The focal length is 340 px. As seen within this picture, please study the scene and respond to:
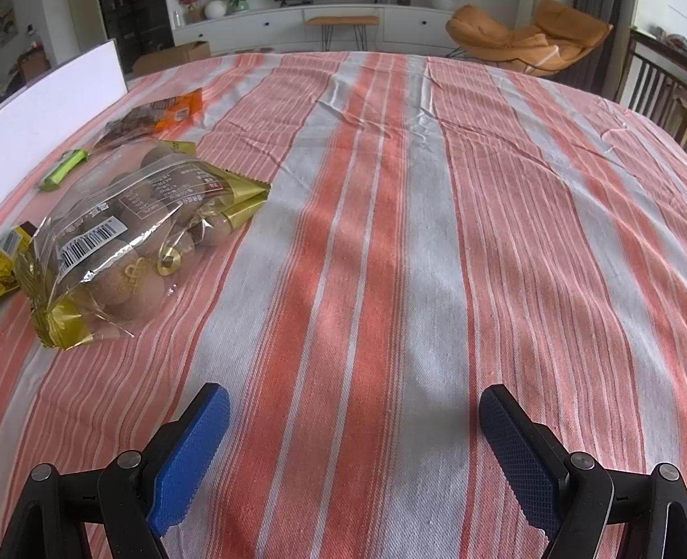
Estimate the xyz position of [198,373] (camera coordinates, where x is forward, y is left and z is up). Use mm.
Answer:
(127, 59, -37)

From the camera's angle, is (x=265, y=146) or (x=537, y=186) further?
(x=265, y=146)

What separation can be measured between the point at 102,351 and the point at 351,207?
15.0 centimetres

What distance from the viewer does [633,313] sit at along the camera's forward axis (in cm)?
13.5

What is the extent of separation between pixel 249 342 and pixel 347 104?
239mm

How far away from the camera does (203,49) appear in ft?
7.343

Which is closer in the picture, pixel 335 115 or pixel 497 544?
pixel 497 544

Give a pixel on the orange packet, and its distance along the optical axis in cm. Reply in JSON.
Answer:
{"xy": [159, 117], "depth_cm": 28.5}

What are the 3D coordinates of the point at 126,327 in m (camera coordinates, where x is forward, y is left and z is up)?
(0.130, 0.096, -0.020)

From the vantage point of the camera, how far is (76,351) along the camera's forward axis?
132 mm

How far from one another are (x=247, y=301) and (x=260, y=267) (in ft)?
0.065

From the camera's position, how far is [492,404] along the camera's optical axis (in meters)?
0.099

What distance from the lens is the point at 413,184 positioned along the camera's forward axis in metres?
0.201

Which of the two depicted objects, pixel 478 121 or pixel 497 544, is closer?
pixel 497 544

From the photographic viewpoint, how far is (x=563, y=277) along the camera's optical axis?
0.152m

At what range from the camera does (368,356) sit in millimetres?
131

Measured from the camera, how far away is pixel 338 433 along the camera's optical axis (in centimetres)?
11.2

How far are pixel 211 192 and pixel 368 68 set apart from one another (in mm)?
318
